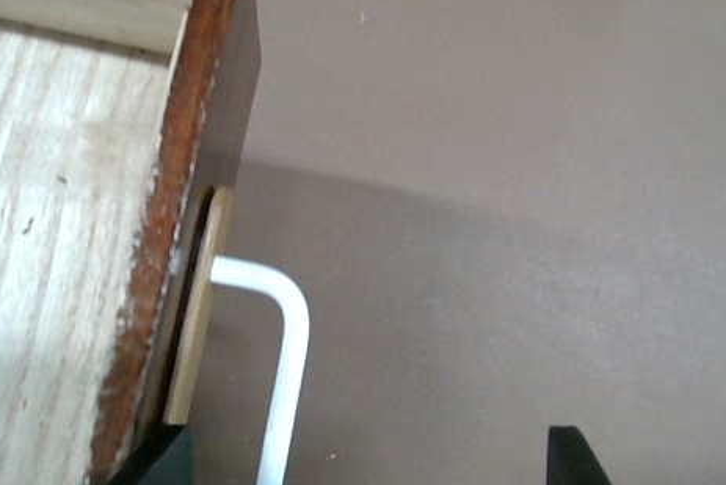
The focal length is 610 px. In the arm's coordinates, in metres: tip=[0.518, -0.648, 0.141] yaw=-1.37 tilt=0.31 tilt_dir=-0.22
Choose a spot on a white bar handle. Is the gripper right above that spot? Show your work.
White bar handle: pixel (276, 440)
Where the gripper would land: (351, 407)
Offset right in the image ≈ -0.024 m
Offset up in the image ≈ 0.005 m (measured in the arm's xy plane; from this camera angle, the point appears below the landing spot)
Image right, in the arm's axes = (cos(yaw), sin(yaw)) = (cos(-1.37), sin(-1.37)) = (0.199, -0.980)
Image up, in the arm's axes = (-sin(yaw), cos(yaw)) = (0.980, 0.199)
Move = offset right * image right + offset up * image up = -0.024 * (0.199, -0.980) + 0.005 * (0.980, 0.199) = (0.000, 0.025) m
New position = tip + move = (0.518, -0.648) + (0.000, 0.025) = (0.518, -0.623) m
Length of the move = sqrt(0.000^2 + 0.025^2) = 0.025 m
Lined up (within 0.02 m)? 0.025 >= 0.02, so no
